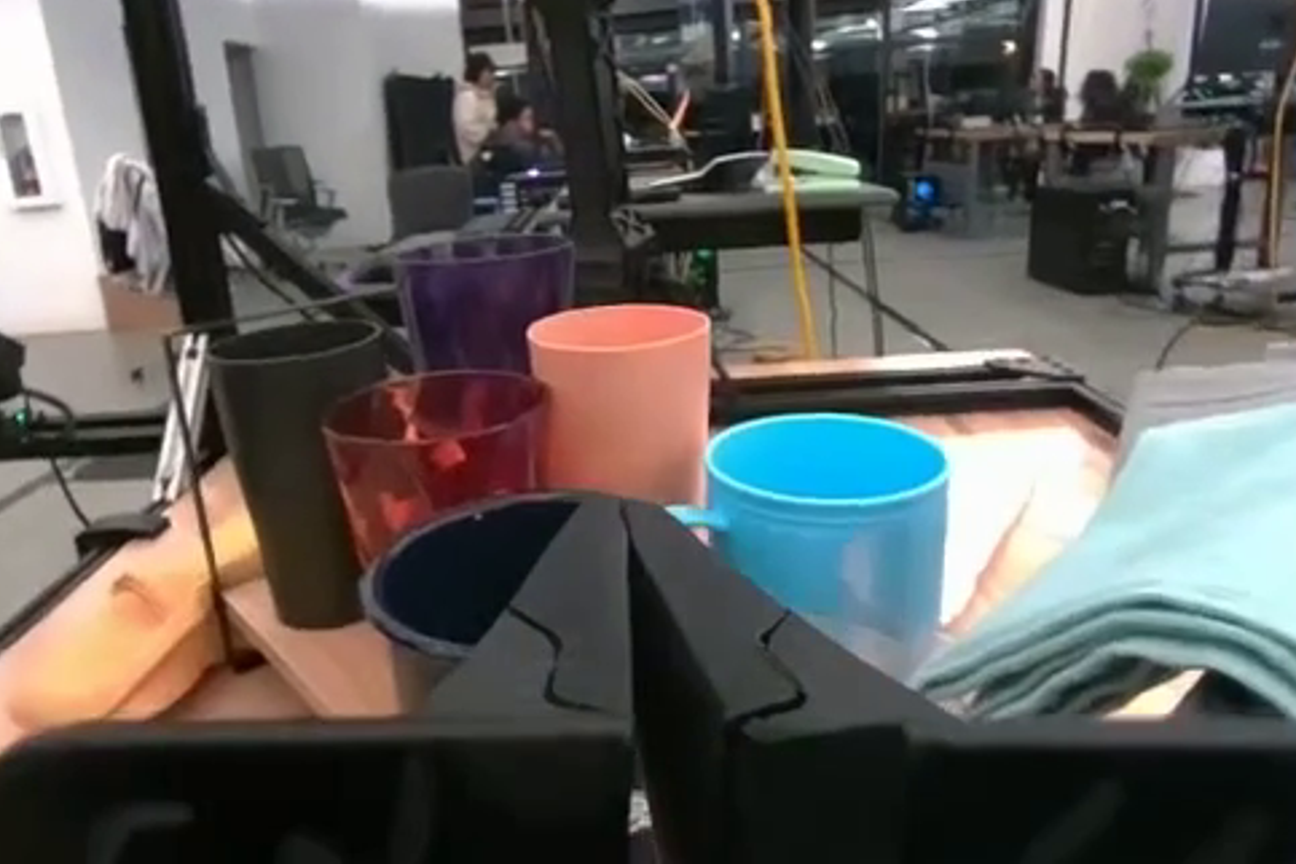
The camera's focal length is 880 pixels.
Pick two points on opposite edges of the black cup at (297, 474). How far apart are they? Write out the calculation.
True span ~ 14.1 cm
Edge pixels: (297, 326), (297, 626)
Span in the image = 626 - 326 = 300 px
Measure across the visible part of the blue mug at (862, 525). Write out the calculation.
True span ~ 9.4 cm
Edge pixels: (723, 432), (939, 576)
Span in the image = sqrt((939 - 723)**2 + (576 - 432)**2) = 260 px
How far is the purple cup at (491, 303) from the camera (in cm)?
41.7
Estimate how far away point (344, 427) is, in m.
0.35
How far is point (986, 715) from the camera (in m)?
0.16
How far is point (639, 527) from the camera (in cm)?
9.7
